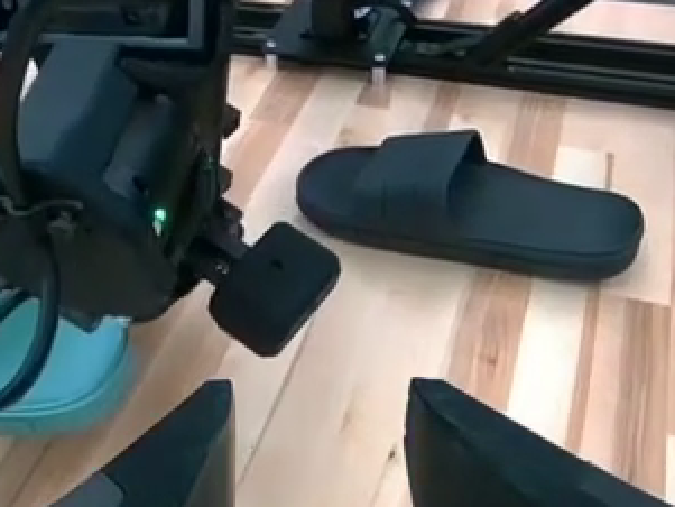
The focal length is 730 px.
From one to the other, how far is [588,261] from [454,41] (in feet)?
0.983

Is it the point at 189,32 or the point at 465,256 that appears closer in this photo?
the point at 189,32

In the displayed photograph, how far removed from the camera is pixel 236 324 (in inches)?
13.01

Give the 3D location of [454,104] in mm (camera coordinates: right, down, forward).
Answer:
(102, -133, 675)

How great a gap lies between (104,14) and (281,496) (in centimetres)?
28.0

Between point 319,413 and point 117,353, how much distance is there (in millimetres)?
130

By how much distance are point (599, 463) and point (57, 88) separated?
1.156 ft

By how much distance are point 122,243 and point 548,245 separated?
13.89 inches

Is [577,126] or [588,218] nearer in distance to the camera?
[588,218]

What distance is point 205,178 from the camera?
0.300 m

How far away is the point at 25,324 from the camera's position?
0.405 m

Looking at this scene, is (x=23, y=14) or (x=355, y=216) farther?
(x=355, y=216)

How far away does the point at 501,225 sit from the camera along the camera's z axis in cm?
51.6

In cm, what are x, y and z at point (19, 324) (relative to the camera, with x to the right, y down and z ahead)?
(-18.6, 4.1, 40.5)

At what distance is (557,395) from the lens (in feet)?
1.485

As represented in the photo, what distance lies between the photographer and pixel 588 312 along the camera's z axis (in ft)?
1.638

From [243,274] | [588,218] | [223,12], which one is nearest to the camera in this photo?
[223,12]

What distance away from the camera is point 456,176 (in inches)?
20.11

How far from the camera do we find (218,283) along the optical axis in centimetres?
33.4

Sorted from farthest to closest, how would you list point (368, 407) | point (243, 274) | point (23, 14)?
point (368, 407), point (243, 274), point (23, 14)

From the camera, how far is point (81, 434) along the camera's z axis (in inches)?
16.91

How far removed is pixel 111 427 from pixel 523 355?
0.865 ft

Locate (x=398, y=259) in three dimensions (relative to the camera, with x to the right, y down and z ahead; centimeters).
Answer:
(4.2, 0.5, 53.5)
